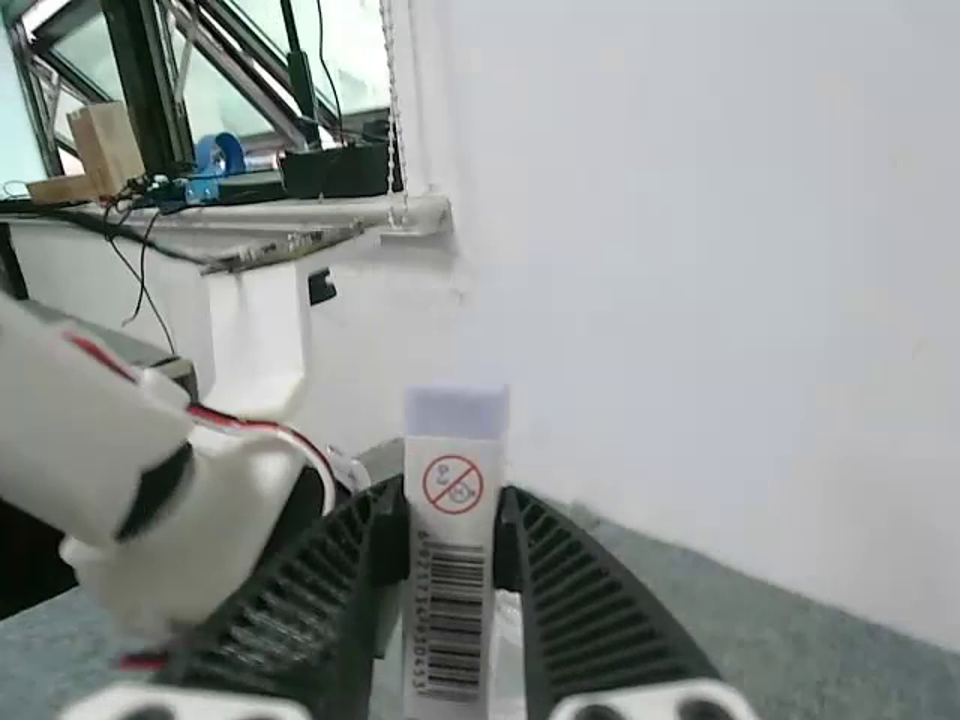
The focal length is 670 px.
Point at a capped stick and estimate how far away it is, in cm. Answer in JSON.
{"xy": [452, 576], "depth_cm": 12.2}
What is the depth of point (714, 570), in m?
0.49
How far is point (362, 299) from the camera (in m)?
0.72
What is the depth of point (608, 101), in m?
0.47
